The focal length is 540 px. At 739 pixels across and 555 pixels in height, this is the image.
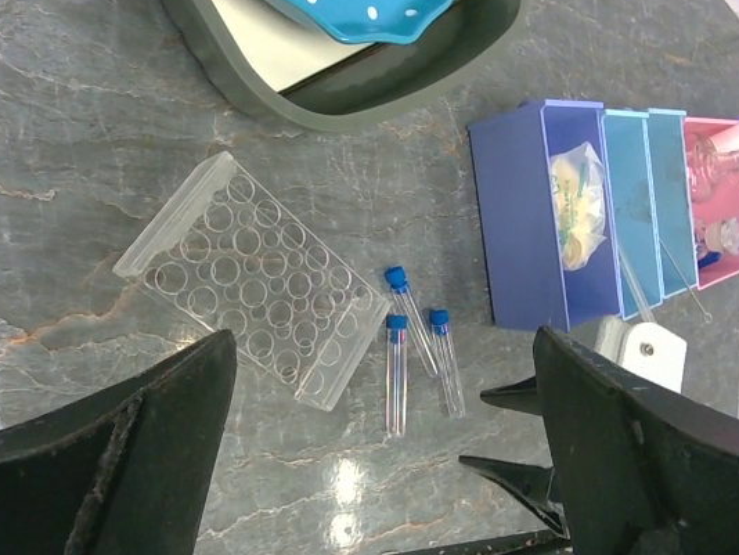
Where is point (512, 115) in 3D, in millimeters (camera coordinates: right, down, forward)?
(104, -117, 388)

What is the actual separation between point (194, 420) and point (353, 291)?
0.799 ft

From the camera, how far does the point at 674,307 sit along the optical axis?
0.64m

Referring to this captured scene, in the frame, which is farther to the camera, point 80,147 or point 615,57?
point 615,57

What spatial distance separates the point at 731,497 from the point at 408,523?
356 millimetres

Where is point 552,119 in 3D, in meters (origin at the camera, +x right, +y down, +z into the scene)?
(0.143, -0.123, 0.415)

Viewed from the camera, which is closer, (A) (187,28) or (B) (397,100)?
(A) (187,28)

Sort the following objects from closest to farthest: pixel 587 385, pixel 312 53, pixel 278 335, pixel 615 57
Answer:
pixel 587 385, pixel 312 53, pixel 278 335, pixel 615 57

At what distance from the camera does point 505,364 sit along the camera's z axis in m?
0.45

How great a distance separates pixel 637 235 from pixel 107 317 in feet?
1.39

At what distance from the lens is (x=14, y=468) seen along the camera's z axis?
62mm

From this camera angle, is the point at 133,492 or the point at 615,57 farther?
the point at 615,57

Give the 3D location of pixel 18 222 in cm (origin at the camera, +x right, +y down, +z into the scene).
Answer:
(-15.9, -2.5, 24.9)

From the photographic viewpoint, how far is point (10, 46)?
248 millimetres

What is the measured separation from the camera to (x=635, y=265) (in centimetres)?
47.8

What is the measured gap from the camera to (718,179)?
1.845 feet

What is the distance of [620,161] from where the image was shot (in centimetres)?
47.2

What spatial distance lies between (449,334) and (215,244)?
0.618 ft

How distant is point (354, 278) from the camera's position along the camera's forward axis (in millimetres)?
359

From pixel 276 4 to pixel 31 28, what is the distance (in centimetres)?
11.3

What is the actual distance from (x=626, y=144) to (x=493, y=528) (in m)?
0.35

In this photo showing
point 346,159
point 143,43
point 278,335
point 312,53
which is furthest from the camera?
point 346,159

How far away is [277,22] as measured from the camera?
0.29 meters
